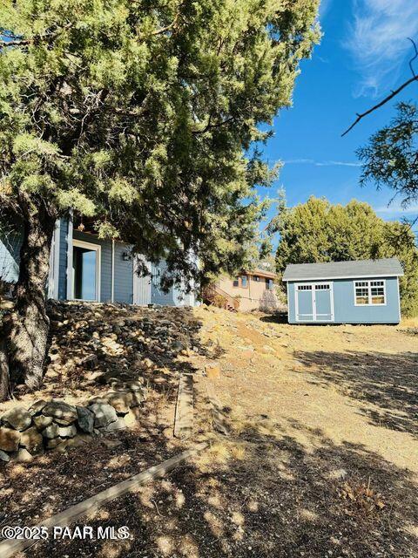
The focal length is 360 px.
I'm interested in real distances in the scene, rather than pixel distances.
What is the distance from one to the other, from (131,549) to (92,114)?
13.9ft

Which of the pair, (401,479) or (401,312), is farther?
(401,312)

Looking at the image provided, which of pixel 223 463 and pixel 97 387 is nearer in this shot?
pixel 223 463

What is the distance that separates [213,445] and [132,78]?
3.88 m

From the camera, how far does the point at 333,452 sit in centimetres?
399

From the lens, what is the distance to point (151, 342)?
313 inches

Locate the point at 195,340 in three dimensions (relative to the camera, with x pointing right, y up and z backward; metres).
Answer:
(-0.34, -1.56, -9.18)

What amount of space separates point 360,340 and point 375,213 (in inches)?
623

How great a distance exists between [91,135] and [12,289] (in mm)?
5489

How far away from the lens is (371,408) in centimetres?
581

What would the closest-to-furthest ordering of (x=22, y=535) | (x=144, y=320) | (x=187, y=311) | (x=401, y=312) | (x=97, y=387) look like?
1. (x=22, y=535)
2. (x=97, y=387)
3. (x=144, y=320)
4. (x=187, y=311)
5. (x=401, y=312)

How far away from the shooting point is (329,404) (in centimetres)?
582

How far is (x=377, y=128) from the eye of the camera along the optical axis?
9.95 feet

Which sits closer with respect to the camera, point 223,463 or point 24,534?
point 24,534

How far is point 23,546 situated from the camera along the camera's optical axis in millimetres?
2223

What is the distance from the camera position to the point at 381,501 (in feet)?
9.89

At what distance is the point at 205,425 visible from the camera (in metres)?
4.40

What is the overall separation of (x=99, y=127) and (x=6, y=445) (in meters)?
3.53

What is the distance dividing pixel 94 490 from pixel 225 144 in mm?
4484

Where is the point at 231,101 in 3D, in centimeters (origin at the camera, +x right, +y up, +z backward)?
(31, 247, -505)

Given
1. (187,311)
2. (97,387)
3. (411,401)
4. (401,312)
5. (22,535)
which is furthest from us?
(401,312)

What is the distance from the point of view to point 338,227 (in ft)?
86.7

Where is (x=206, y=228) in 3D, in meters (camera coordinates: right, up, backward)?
(-0.04, 0.92, -6.64)
